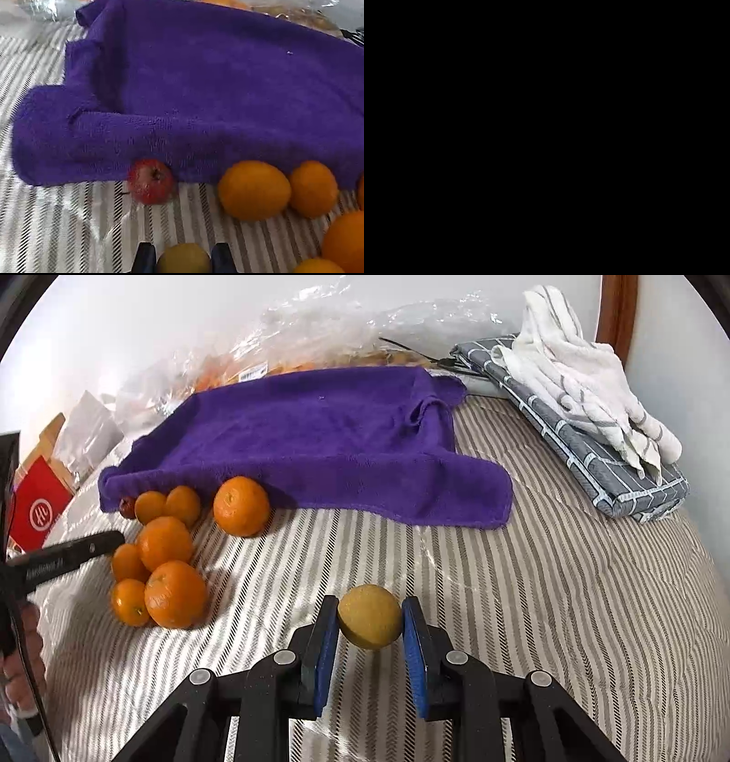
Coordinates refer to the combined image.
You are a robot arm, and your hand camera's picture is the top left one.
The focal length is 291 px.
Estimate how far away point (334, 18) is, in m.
0.364
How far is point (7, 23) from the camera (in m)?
0.192
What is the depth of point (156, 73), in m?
0.224
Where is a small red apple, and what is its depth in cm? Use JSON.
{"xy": [150, 180], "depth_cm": 14.1}
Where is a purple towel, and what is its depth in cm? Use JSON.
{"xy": [234, 86], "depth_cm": 23.2}
